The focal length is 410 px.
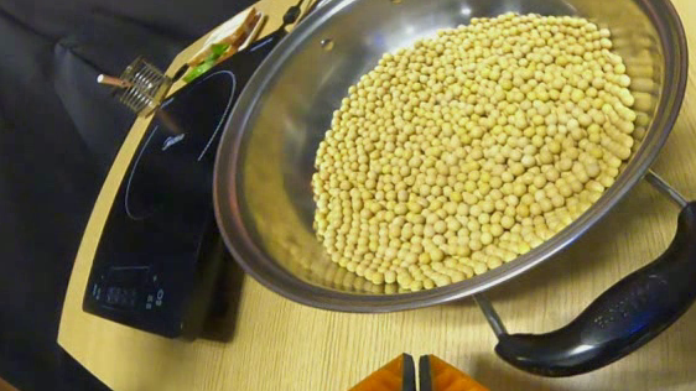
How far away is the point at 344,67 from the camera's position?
0.272 meters

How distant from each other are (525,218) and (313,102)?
17.7 cm

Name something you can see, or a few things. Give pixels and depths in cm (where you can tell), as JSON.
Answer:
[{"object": "cooktop", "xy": [164, 208], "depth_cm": 31.5}, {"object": "handle", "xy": [624, 307]}, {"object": "pot", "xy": [312, 109], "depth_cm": 27.2}]

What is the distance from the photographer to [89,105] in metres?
0.924

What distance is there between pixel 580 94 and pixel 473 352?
0.481 ft

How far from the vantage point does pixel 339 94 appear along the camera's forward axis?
0.899ft

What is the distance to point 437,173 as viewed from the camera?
0.197 metres

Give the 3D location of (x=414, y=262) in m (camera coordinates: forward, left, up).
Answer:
(0.177, -0.030, -0.035)

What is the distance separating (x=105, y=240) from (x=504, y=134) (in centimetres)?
42.3

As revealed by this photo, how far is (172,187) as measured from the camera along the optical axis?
32.3cm

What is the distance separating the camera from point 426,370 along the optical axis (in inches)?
4.61

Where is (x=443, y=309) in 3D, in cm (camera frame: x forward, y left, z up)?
(17.6, -4.4, -6.2)

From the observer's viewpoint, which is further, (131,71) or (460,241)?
(131,71)

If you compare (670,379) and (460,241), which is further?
(460,241)

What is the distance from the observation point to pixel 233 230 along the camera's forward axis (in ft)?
0.654

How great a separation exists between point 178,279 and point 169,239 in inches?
1.87

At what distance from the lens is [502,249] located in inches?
6.11

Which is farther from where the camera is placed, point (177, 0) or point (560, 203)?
point (177, 0)
